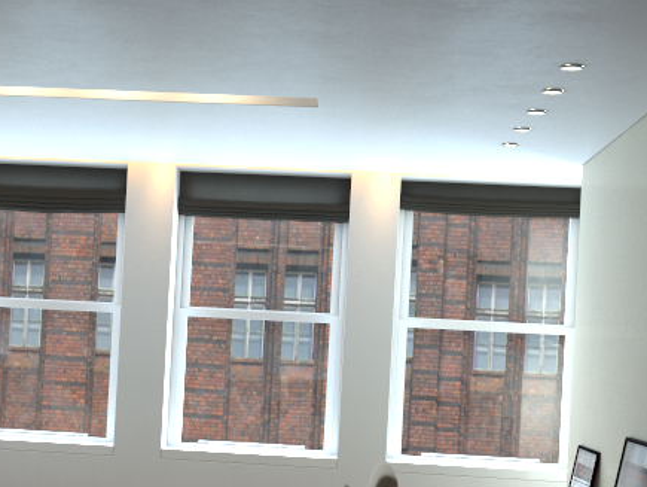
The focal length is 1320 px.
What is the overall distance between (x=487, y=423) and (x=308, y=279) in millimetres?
1915

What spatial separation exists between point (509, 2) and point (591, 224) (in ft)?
13.3

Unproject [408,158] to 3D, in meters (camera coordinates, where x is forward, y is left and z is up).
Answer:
(9.89, -0.62, 0.62)

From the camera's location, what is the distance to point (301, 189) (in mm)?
11131

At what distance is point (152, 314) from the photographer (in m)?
10.8

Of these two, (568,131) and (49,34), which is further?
(568,131)

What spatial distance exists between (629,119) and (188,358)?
180 inches

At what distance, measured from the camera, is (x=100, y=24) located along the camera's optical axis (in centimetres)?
618

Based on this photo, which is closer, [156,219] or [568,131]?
[568,131]

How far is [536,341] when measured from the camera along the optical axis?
11.0 meters

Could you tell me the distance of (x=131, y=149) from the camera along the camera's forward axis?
10057mm

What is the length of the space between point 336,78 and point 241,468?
449 cm

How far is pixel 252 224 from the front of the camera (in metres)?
11.2

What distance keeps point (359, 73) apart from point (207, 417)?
15.7 feet

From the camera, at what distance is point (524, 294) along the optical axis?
1111 cm

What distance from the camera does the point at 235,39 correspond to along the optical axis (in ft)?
20.9

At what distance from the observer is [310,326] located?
1108 cm

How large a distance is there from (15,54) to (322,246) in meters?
4.68

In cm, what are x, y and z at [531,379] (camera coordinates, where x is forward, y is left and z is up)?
(1101, -172, -113)

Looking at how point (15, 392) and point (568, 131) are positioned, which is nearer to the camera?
point (568, 131)

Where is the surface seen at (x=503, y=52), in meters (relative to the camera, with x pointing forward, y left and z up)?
(6.42, -0.85, 0.90)

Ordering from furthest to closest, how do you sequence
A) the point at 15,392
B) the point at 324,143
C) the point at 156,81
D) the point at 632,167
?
the point at 15,392
the point at 324,143
the point at 632,167
the point at 156,81

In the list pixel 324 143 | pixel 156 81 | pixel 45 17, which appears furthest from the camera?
pixel 324 143
